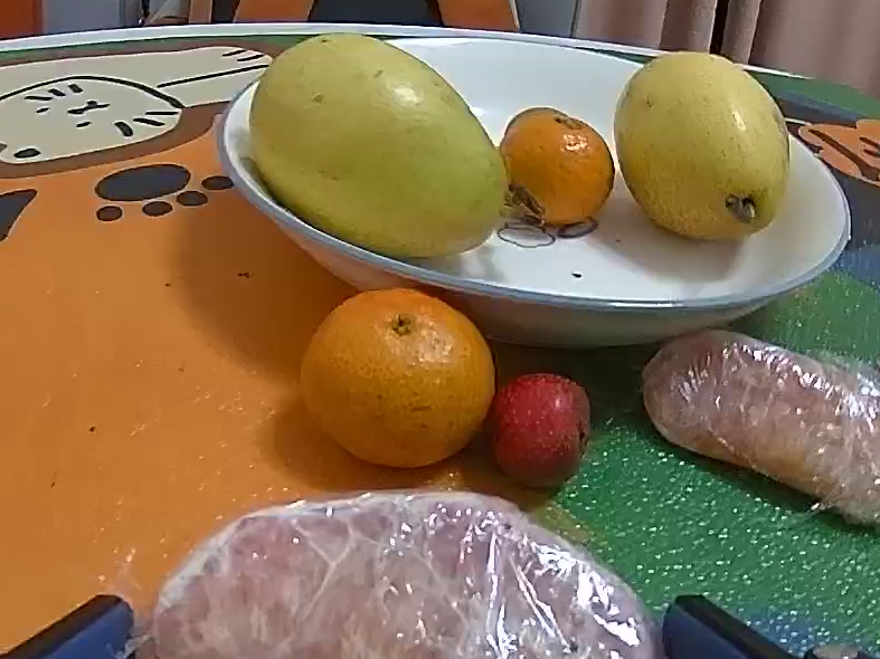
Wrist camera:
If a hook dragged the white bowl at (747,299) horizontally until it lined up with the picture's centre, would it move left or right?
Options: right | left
left
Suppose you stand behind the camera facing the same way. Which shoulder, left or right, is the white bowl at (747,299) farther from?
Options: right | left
left
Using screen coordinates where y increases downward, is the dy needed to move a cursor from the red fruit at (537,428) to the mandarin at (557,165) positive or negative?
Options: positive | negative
negative
